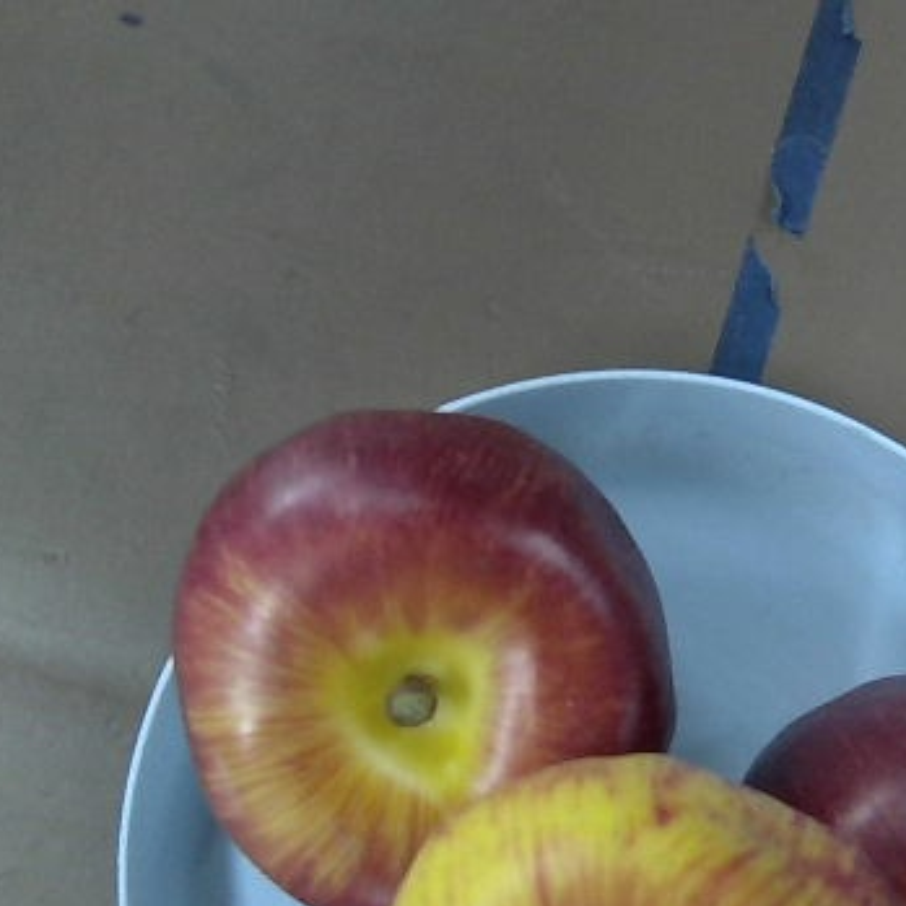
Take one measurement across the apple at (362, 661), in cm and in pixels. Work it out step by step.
Physical size ≈ 6.9 cm
Endpoints: (195, 764), (611, 509)
Apparent size = sqrt((611 - 195)^2 + (764 - 509)^2) = 488 px
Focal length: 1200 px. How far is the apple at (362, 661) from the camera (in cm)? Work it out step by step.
Depth = focal length * physical size / apparent size = 1200 * 6.9 / 488 = 17.0 cm
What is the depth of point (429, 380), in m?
0.23
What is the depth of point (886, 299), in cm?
22.9
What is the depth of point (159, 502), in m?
0.23
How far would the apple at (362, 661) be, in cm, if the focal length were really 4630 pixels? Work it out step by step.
Depth = focal length * physical size / apparent size = 4630 * 6.9 / 488 = 65.5 cm
